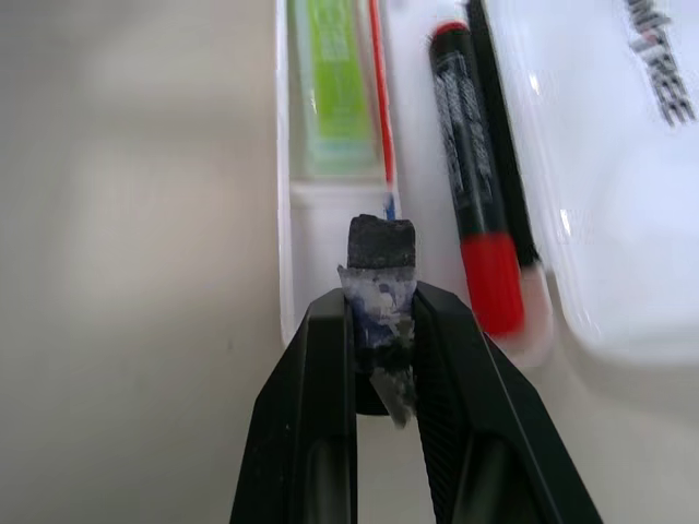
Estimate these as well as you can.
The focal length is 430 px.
Tell me the distance from the viewpoint to the spot at x=490, y=144.
A. 71 mm B. 33 mm C. 323 mm D. 151 mm
D
Does the spot at x=322, y=177 or the spot at x=403, y=321 sit farther from the camera?
A. the spot at x=322, y=177 B. the spot at x=403, y=321
A
how about the spot at x=423, y=92, is it farther than 390 mm from the camera
A. No B. Yes
A
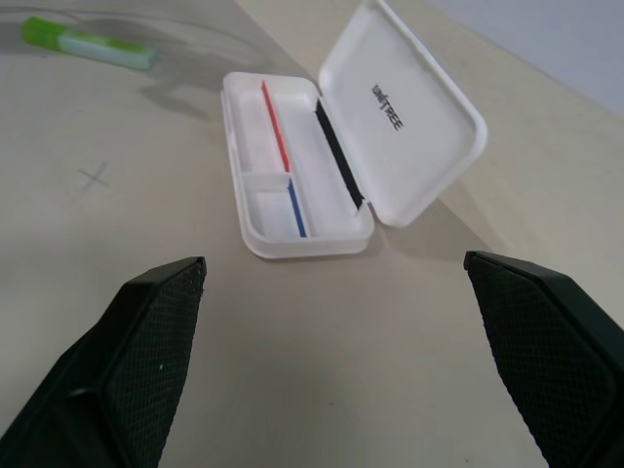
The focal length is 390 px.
Tell me the distance from the viewpoint to the spot at x=277, y=193.
A. 1273 mm B. 770 mm C. 282 mm D. 466 mm
C
Does the spot at x=231, y=95 or the spot at x=129, y=448 sit farther from the camera?
A. the spot at x=129, y=448 B. the spot at x=231, y=95
B
how about the spot at x=152, y=286, is it farther than 200 mm from the camera
A. Yes B. No
B
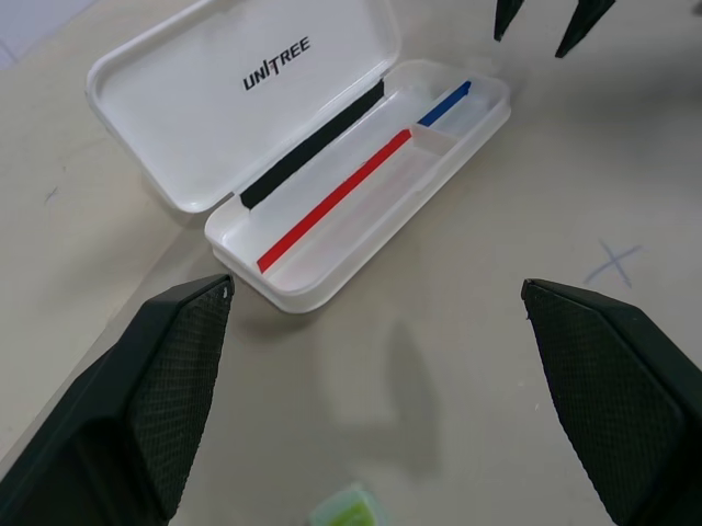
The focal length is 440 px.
Tell me the distance from the viewpoint to the spot at x=385, y=466.
A. 168 mm B. 107 mm
A
Does the spot at x=157, y=505 or the spot at x=352, y=470 sit farther from the camera?
A. the spot at x=352, y=470 B. the spot at x=157, y=505
A
how about the spot at x=341, y=467, is it farther than 200 mm from the camera
A. Yes B. No
B
